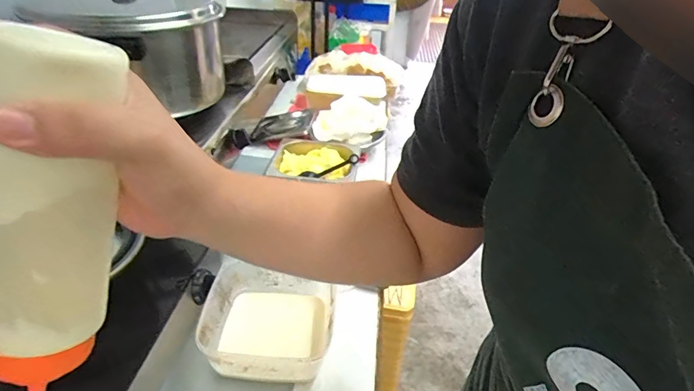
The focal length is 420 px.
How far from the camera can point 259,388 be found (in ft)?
1.663

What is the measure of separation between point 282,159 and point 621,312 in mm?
724

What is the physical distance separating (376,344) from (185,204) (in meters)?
0.404

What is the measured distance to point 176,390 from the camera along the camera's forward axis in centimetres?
48.3

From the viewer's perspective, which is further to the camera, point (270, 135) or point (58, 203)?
point (270, 135)

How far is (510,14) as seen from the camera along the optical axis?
0.217 metres

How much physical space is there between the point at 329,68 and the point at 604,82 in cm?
111.4

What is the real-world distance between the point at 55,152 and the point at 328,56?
1.174 metres

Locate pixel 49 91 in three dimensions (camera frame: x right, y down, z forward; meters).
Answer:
(-0.119, -0.042, 0.169)

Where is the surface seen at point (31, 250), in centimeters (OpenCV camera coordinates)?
(-14.2, 2.5, 19.1)

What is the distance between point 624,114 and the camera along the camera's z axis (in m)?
0.167

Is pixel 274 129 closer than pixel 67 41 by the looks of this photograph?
No

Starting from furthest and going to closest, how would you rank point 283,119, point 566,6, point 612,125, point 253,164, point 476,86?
point 283,119 → point 253,164 → point 476,86 → point 566,6 → point 612,125

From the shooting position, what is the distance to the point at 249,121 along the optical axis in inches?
41.41

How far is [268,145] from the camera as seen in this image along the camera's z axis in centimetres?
96.8

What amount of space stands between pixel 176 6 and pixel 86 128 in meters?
1.100

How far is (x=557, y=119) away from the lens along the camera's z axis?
0.195 metres

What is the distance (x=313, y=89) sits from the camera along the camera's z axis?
1109mm

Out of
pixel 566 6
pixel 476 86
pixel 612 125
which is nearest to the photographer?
pixel 612 125

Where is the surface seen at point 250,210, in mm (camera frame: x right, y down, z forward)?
(-59, 9, 260)

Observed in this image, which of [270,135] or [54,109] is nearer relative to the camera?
[54,109]

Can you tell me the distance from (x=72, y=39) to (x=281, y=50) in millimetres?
1019

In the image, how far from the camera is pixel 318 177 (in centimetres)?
81.0
